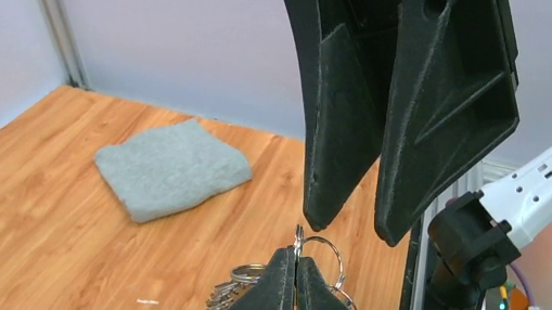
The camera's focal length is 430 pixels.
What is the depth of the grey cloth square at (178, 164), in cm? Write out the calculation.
Real size ≈ 19.0 cm
Endpoints: (113, 191), (229, 145)
Size in the image = √((229 - 113)² + (191 - 145)²) = 125 px
Distance = focal length · real size / size in the image = 430 · 19.0 / 125 = 65.4 cm
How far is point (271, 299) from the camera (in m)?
0.10
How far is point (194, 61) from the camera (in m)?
0.77
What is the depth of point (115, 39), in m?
0.79
